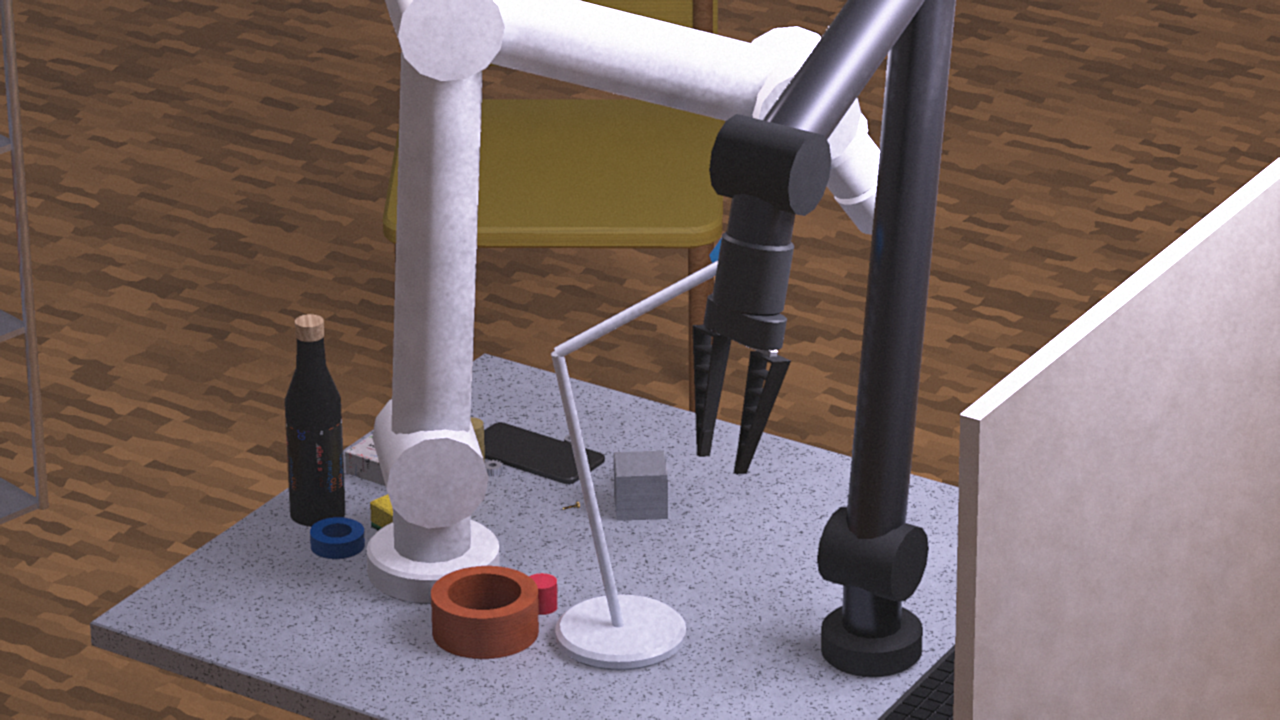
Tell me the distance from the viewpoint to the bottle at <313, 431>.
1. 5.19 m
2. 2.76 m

1. 5.19 m

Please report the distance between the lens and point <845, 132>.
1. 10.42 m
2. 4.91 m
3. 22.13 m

2. 4.91 m

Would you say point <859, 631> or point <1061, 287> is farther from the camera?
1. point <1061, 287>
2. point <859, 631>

1. point <1061, 287>

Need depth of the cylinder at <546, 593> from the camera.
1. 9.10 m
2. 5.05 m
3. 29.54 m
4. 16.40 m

2. 5.05 m

